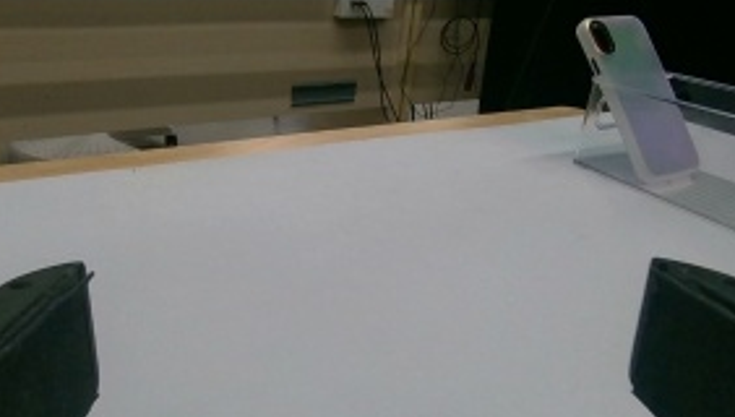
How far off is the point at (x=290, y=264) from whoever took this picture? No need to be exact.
Approx. 31 cm
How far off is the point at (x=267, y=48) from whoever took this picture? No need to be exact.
Approx. 151 cm
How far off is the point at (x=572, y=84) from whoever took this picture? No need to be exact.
Approx. 152 cm
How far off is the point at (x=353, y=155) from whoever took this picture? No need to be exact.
Approx. 49 cm
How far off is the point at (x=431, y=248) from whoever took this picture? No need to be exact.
Approx. 35 cm
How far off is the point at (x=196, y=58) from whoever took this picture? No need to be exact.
Approx. 142 cm
